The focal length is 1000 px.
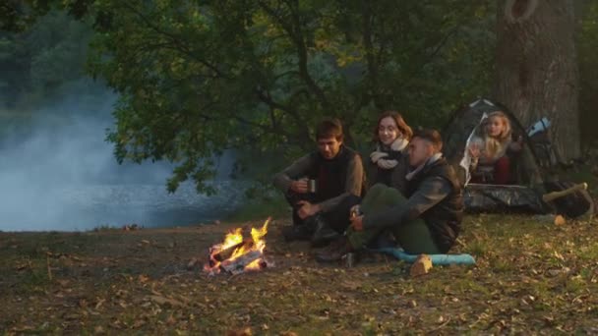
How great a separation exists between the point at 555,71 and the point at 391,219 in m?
6.86

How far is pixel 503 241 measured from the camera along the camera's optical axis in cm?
1061

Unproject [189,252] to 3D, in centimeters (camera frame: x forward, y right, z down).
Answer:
(1048, -114, 88)

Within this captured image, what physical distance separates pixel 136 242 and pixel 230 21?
23.8 feet

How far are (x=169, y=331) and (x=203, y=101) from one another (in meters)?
11.6

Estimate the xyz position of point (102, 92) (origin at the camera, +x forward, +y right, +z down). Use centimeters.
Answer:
(5822, -1137, -436)

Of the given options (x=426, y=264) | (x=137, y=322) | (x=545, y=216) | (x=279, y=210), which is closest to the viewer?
(x=137, y=322)

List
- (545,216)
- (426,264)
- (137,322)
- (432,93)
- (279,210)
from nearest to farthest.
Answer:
(137,322), (426,264), (545,216), (432,93), (279,210)

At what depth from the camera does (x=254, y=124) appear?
62.6 feet

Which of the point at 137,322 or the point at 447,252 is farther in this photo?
the point at 447,252

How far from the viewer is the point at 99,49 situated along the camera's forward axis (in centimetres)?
1866

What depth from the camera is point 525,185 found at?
529 inches

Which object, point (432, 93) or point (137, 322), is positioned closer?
point (137, 322)

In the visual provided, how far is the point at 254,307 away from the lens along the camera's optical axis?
7.64 metres

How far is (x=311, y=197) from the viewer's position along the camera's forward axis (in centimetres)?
1062

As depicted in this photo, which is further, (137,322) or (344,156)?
(344,156)

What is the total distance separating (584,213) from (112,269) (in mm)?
6076

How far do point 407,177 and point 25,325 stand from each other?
12.3 feet

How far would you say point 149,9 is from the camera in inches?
727

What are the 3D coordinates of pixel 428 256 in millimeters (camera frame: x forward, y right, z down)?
(8812, 1134, 781)

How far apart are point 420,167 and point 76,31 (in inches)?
1982

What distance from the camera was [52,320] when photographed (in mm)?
7480

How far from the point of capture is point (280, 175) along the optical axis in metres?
10.6
